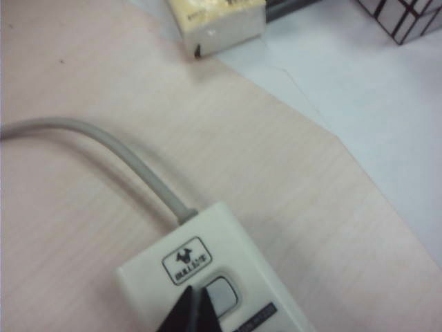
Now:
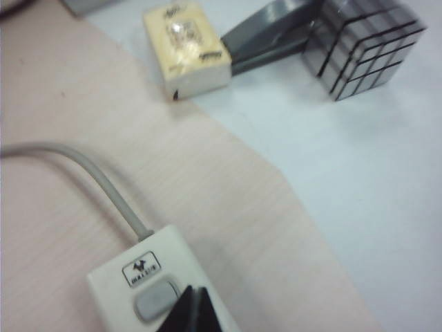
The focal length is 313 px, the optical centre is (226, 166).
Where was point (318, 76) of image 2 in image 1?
[374, 16]
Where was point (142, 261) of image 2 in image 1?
[187, 250]
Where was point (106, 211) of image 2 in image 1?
[136, 191]
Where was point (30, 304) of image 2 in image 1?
[57, 304]
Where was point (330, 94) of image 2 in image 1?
[392, 36]
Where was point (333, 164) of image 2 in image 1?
[405, 119]
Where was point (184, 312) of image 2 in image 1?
on the gripper
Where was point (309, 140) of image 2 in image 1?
[371, 93]
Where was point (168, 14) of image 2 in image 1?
out of view
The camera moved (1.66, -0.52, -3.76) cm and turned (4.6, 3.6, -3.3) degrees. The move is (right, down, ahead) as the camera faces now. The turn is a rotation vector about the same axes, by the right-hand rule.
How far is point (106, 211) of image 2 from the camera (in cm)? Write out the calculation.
Match in image 1: (136, 191)
Lens distortion: small
Corrected for the turn = (136, 191) rotated by (-4.6, -3.6, 3.3) degrees = (111, 211)
Shift in x = 111 - 106 = 5 px, too small to triangulate
Depth ≈ 21.1 cm
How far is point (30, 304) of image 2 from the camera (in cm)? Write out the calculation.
Match in image 1: (57, 304)
Lens distortion: small
Corrected for the turn = (57, 304) rotated by (-4.6, -3.6, 3.3) degrees = (14, 330)
Shift in y = 330 - 304 = 26 px
Pixels from centre = 330 - 166 = 164 px
Depth = (focal length · move down - pixels from centre · move ahead) / shift = (313 · (-0.52) - 164 · (-3.76)) / 26 = (-162.76 - (-616.64)) / 26 = 453.88 / 26 = 17.5 cm
